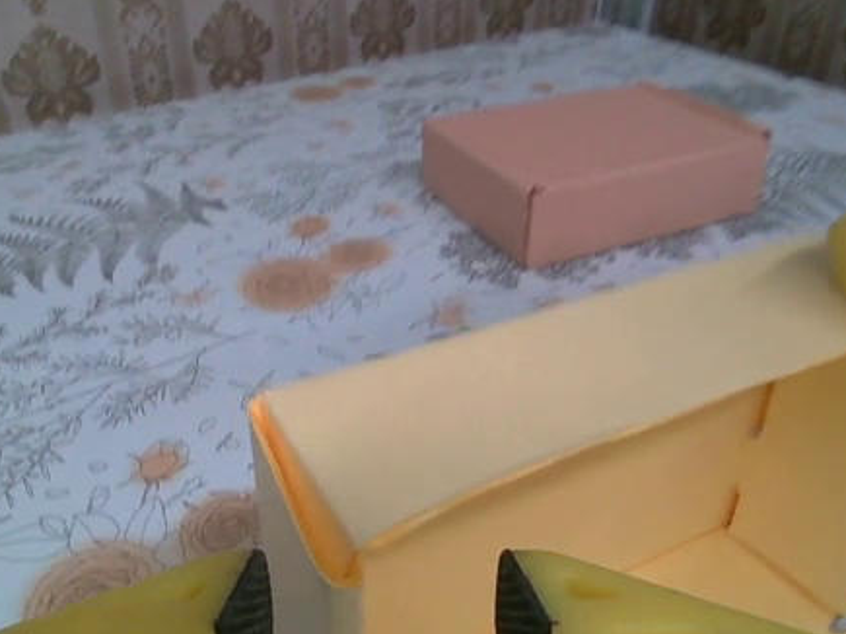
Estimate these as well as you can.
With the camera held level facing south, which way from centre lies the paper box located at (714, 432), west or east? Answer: west
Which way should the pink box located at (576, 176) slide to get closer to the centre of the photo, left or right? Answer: left
